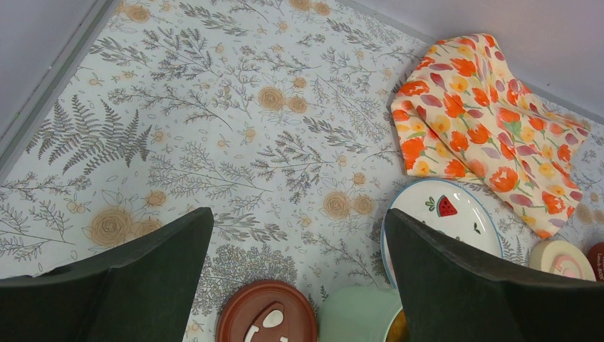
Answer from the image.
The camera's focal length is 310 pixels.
> What's the lateral misalignment of the mint-green cylinder relative to the jaws?
[1] 5.7cm left
[2] 5.7cm right
[2] 5.7cm right
> The fruit-printed plate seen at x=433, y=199 sideways from the fingers: how far?
[1] 20.1cm right
[2] 20.1cm left
[1] 20.1cm right
> How far forward along the gripper's pointing direction does the mint-green cylinder sit relative to the gripper's fingertips?
0.9cm
